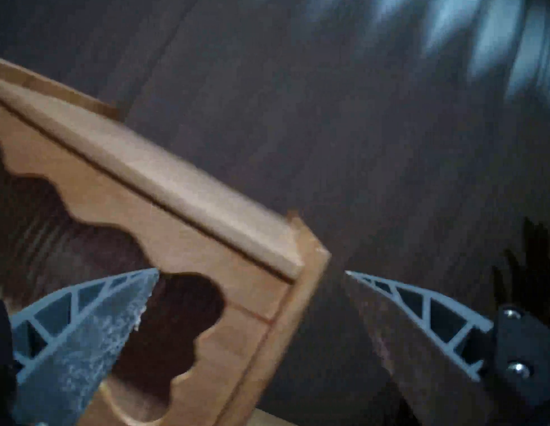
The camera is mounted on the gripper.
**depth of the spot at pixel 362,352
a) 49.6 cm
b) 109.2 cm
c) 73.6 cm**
b)

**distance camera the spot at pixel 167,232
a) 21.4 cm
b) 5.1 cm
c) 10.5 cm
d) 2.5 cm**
a)

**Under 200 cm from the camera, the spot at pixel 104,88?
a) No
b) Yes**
b)

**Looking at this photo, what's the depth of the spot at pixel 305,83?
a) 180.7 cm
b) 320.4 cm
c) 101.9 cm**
c)

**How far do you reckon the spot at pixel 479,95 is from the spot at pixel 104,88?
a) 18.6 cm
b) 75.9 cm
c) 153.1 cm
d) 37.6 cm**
c)

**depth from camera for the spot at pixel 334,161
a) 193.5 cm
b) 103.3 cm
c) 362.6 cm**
b)

